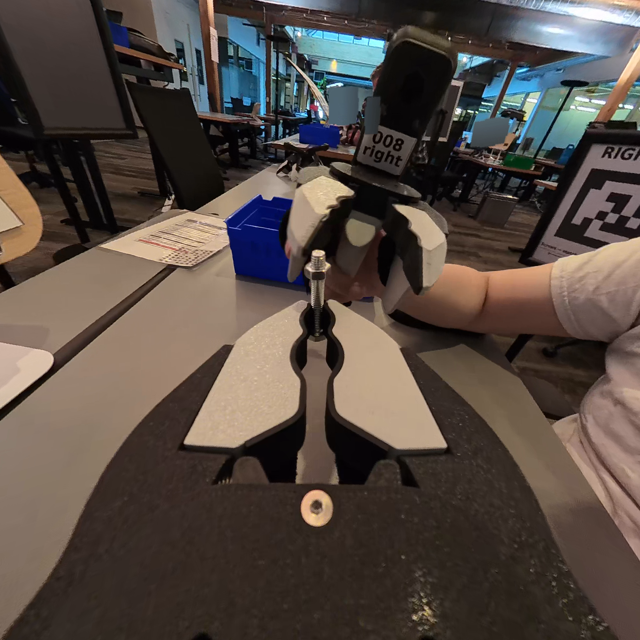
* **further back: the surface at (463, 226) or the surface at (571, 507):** The surface at (463, 226)
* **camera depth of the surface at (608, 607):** 7.8 in
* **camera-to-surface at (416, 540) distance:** 1.8 in
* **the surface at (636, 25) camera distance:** 151.7 in
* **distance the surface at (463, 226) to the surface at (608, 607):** 157.4 in
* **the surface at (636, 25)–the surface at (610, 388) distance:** 274.6 in
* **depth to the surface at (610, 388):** 12.5 in
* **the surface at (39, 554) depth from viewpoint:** 7.1 in
